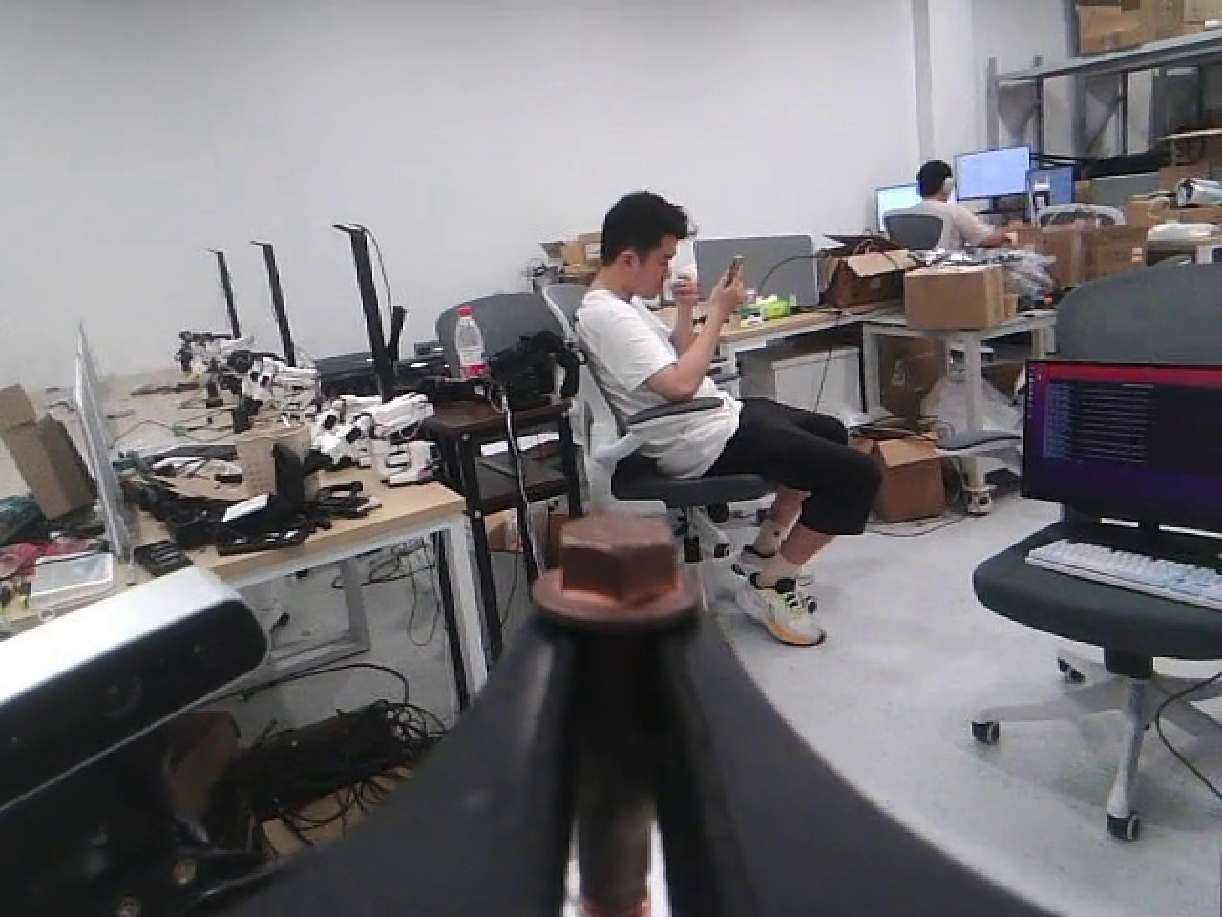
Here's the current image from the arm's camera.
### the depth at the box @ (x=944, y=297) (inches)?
roughly 124.6 inches

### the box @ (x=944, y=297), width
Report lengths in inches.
roughly 7.9 inches

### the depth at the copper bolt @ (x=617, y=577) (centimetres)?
roughly 10.9 centimetres

